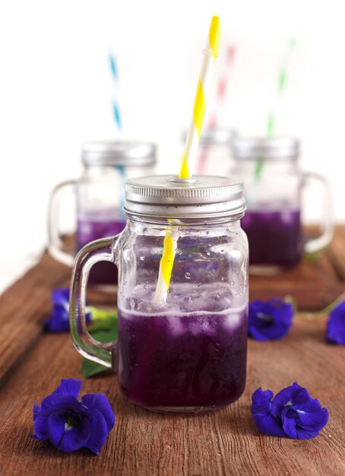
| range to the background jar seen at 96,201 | 103.5 centimeters |
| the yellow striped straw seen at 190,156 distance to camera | 74.3 centimeters |
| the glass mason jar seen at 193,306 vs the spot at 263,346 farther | The spot at 263,346 |
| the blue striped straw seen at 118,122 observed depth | 103.5 centimeters |
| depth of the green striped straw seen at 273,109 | 111.4 centimeters |
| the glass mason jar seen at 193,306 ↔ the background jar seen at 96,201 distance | 31.7 centimeters |
